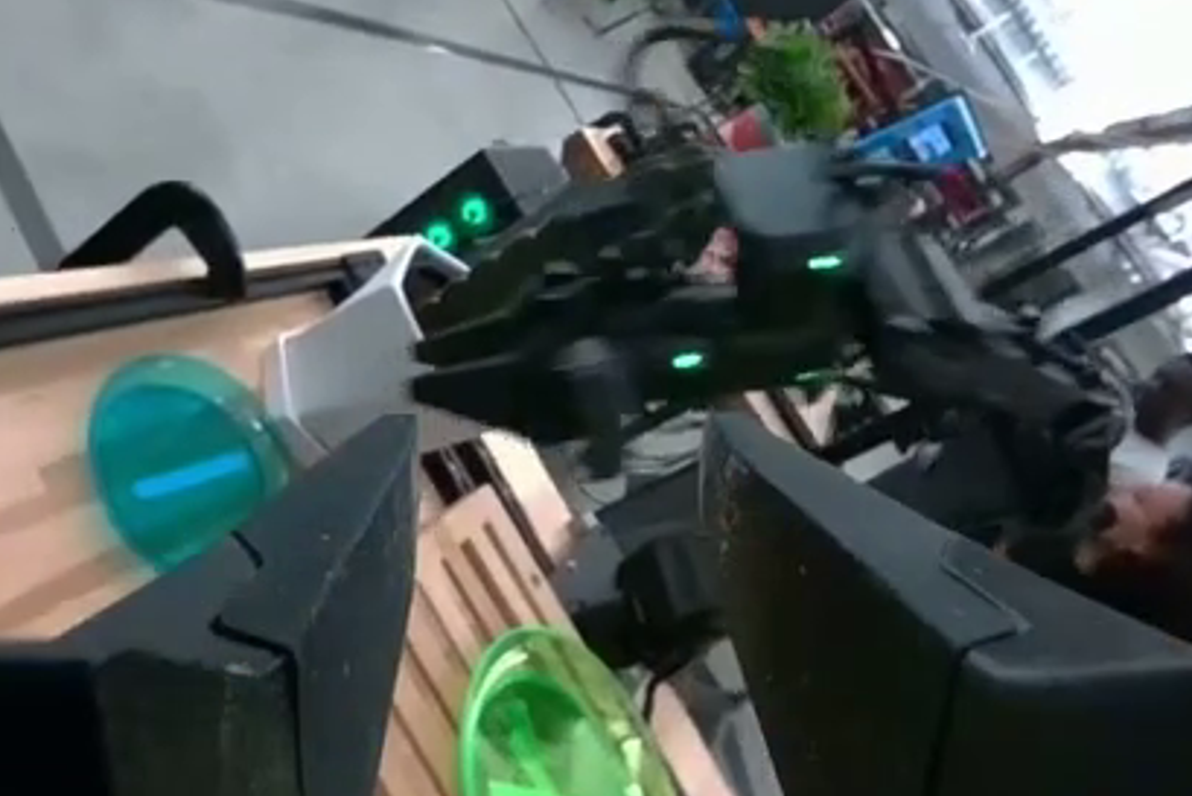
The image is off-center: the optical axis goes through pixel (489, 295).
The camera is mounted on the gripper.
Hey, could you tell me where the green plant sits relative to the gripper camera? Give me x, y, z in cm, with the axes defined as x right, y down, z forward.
(58.2, -43.9, 181.8)

